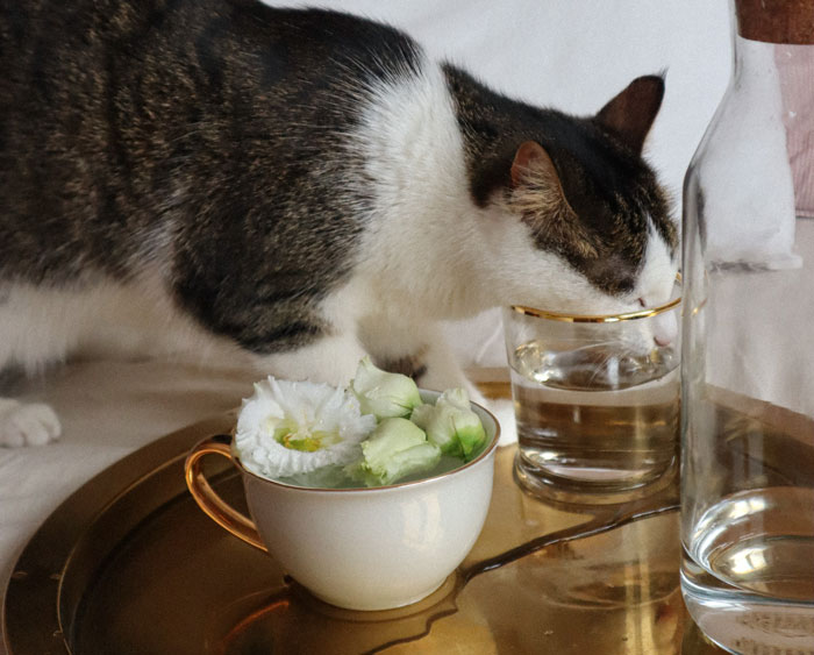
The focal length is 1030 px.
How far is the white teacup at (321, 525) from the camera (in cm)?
50.3
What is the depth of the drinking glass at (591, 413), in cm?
67.5
